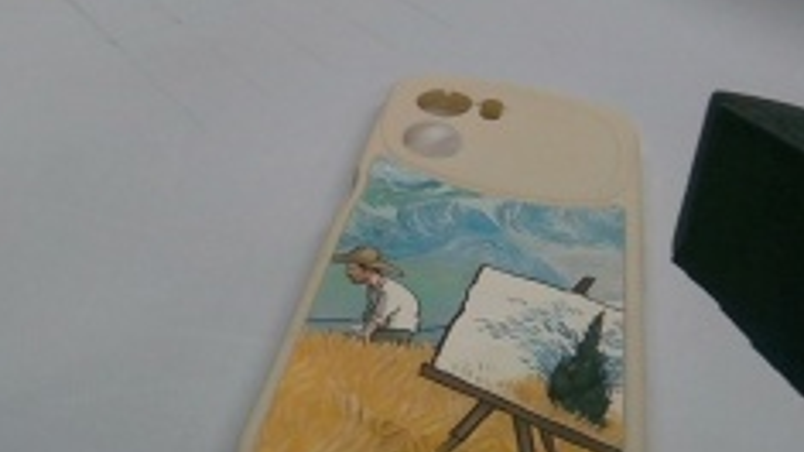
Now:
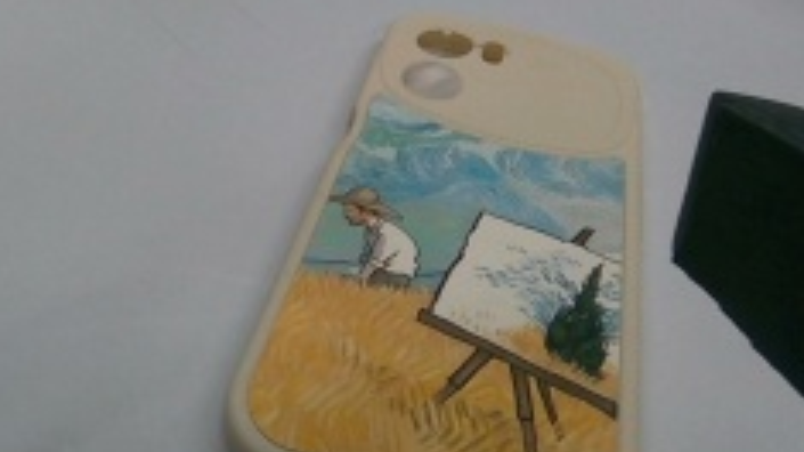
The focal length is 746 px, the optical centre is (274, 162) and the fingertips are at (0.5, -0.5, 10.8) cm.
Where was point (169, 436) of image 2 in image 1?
out of view
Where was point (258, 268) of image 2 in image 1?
[264, 329]
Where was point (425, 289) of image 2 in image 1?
[427, 344]
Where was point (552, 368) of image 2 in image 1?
[555, 417]
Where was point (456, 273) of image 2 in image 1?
[457, 327]
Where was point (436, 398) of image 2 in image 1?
out of view
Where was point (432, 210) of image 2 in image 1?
[433, 266]
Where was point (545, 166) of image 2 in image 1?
[545, 217]
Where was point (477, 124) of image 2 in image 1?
[477, 180]
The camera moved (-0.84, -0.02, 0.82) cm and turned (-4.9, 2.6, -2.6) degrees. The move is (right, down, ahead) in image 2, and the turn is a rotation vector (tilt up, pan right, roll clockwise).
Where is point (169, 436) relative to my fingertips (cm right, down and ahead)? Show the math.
In image 1: out of view, so can't triangulate
Depth ≈ 15.6 cm
Right of the camera = (x - centre x) * depth / focal length = (169 - 274) * 15.6 / 746 = -2.2 cm
Down from the camera = (y - centre y) * depth / focal length = (436 - 162) * 15.6 / 746 = 5.7 cm
From the fingertips = (right, down, depth) - fingertips = (-2.2, 5.7, 15.6) - (0.5, -0.5, 10.8) = (-2.7, 6.2, 4.8) cm
Would the fingertips close on that exact spot? no
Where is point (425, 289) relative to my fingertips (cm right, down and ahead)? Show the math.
In image 1: (427, 344)
Lens distortion: small
With the camera's turn undone = (427, 344) rotated by (4.9, -2.6, 2.6) degrees = (383, 282)
Parallax in x = 383 - 425 = -42 px
Pixels from centre = 383 - 274 = 109 px
Depth = (focal length * move right - pixels from centre * move ahead) / parallax = (746 * (-0.84) - 109 * 0.82) / (-42) = (-626.64 - 89.38) / (-42) = -716.02 / (-42) = 17.0 cm
Right of the camera = (x - centre x) * depth / focal length = (425 - 274) * 17.0 / 746 = 3.4 cm
Down from the camera = (y - centre y) * depth / focal length = (289 - 162) * 17.0 / 746 = 2.9 cm
From the fingertips = (right, down, depth) - fingertips = (3.4, 2.9, 17.0) - (0.5, -0.5, 10.8) = (2.9, 3.4, 6.2) cm
Would the fingertips close on that exact spot? no
